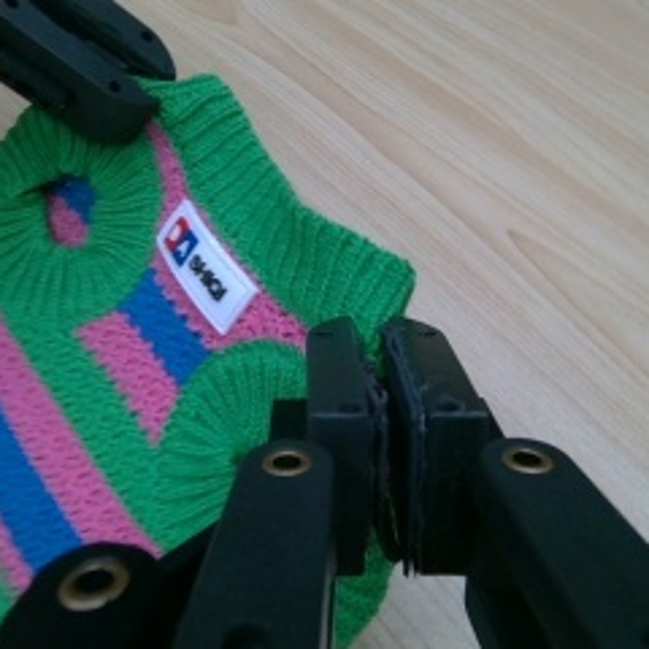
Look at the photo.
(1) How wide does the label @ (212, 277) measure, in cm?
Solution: 1.3
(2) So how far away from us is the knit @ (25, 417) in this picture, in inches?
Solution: 6.1
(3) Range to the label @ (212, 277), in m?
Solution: 0.143
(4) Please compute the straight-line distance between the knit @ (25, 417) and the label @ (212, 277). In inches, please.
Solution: 2.6
